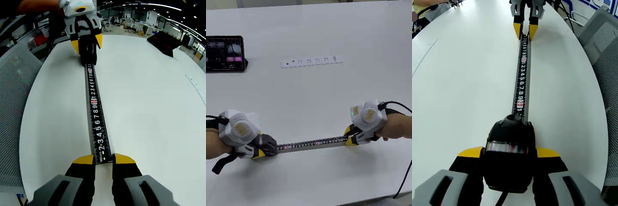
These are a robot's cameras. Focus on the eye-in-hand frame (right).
> Checking: how far is the point at x=454, y=49 from my camera right now?
1: 13.7 centimetres 2: 27.6 centimetres
2
> Determine the distance from the point at x=600, y=83 to the point at x=422, y=69.
1: 55.8 centimetres 2: 245.4 centimetres 3: 117.0 centimetres 4: 26.6 centimetres
1
> Determine the distance from the point at x=444, y=151 to the point at x=508, y=89.
1: 36.8 centimetres 2: 18.4 centimetres
2
> whats closer to the camera the point at x=600, y=83 or the point at x=570, y=120
1: the point at x=600, y=83 2: the point at x=570, y=120
2
> The point at x=508, y=89 — depth?
1: 13.0 centimetres 2: 52.1 centimetres 3: 20.6 centimetres 4: 32.8 centimetres
3
> In this picture, how far from the camera is the point at x=496, y=108?
1: 35.6 centimetres 2: 19.2 centimetres 3: 65.9 centimetres
2
